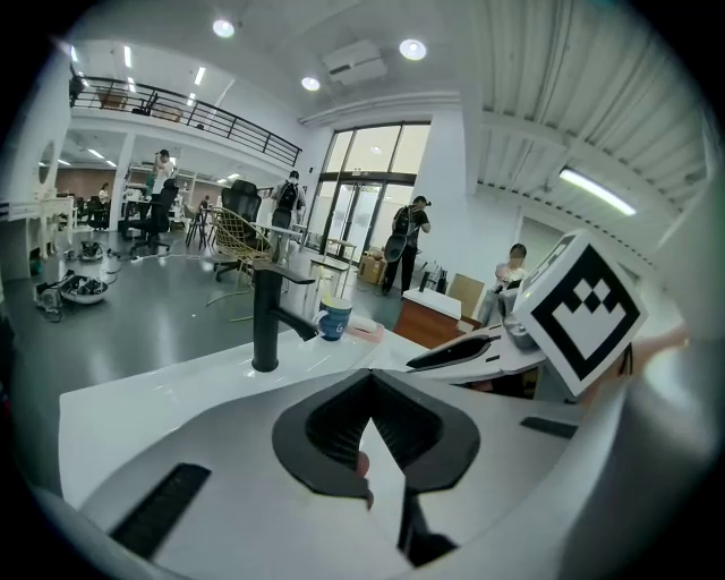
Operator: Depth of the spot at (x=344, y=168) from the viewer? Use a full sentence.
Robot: From where the picture was taken, the spot at (x=344, y=168) is about 407.6 cm away.
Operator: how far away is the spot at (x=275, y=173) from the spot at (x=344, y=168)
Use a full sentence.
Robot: The actual distance between the spot at (x=344, y=168) and the spot at (x=275, y=173) is close to 210.2 cm.
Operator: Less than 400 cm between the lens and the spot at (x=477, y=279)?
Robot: yes
